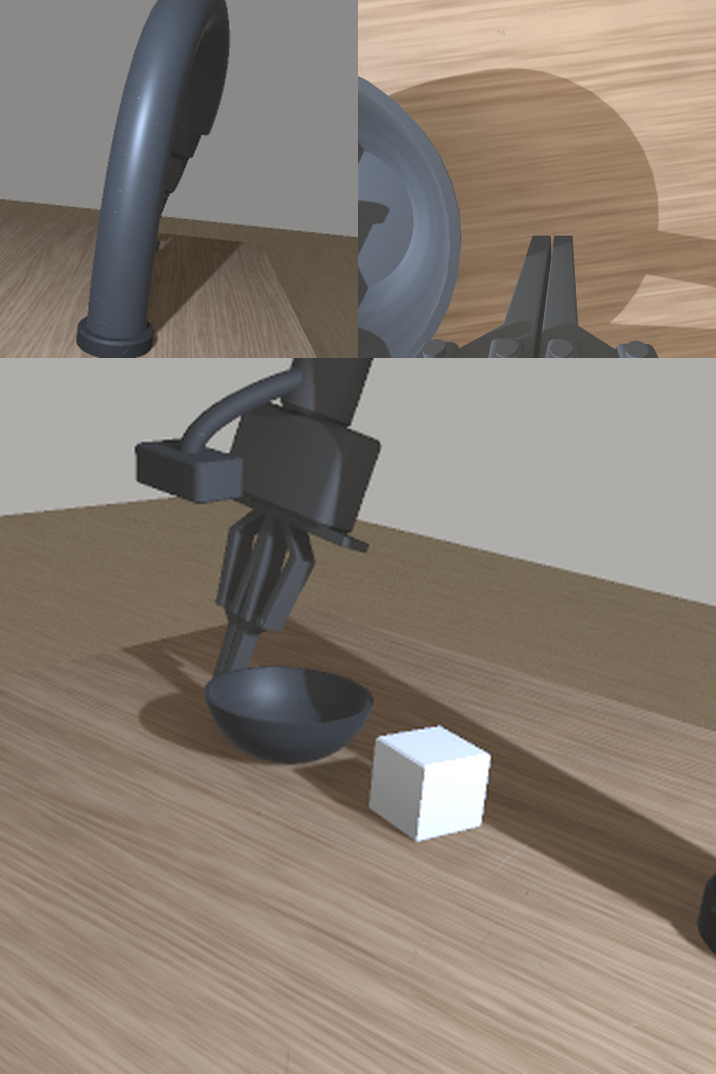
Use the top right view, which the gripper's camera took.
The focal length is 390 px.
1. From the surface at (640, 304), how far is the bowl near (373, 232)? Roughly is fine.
0.10 m
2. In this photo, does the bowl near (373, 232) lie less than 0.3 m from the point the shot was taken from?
yes
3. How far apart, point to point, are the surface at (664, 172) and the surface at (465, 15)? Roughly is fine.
0.09 m
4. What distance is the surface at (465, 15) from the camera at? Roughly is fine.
0.14 m
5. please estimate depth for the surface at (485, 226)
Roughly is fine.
0.14 m
